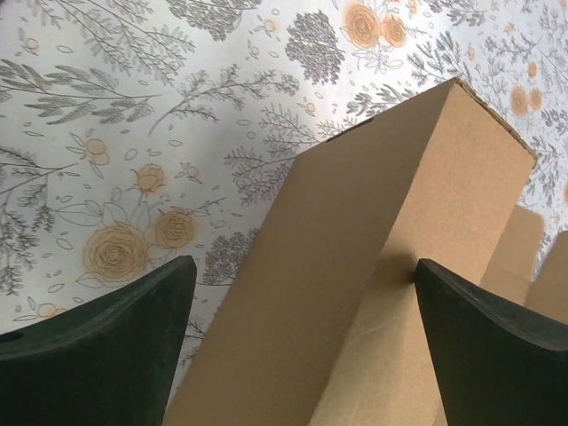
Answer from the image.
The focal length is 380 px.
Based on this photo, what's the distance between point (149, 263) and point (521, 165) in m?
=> About 0.236 m
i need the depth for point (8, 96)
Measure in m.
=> About 0.235 m
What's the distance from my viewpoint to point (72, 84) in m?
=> About 0.249 m
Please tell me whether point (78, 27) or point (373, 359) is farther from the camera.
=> Point (78, 27)
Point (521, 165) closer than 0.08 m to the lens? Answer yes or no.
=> No
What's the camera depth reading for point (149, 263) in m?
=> About 0.273 m
